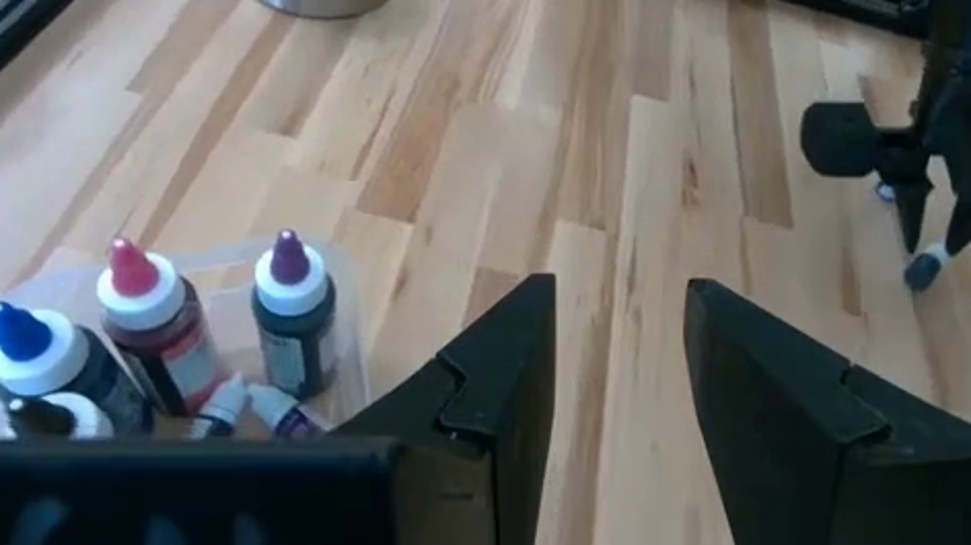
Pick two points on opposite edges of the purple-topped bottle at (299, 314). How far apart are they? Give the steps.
Real span ≈ 3.2 cm
Opposite edges: (256, 316), (334, 313)
Span in the image = √((334 − 256)² + (316 − 313)²) = 78 px
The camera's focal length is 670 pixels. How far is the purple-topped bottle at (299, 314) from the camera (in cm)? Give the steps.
Depth = focal length × real span / span in the image = 670 × 3.2 / 78 = 27.5 cm
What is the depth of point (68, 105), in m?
0.418
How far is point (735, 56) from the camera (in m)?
0.633
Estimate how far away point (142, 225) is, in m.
0.381
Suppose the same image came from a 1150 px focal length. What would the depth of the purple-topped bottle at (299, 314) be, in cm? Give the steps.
Depth = focal length × real span / span in the image = 1150 × 3.2 / 78 = 47.2 cm
